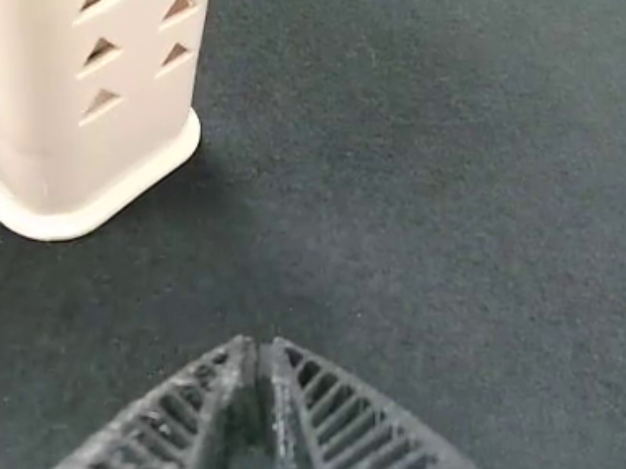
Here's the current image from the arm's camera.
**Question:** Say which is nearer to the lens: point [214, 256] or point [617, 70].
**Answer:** point [214, 256]

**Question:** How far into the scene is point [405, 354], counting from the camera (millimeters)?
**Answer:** 202 mm

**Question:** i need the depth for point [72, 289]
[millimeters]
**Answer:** 188 mm

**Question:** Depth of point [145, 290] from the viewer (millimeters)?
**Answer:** 193 mm

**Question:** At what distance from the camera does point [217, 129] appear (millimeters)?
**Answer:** 226 mm

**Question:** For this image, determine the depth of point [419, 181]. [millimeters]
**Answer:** 234 mm

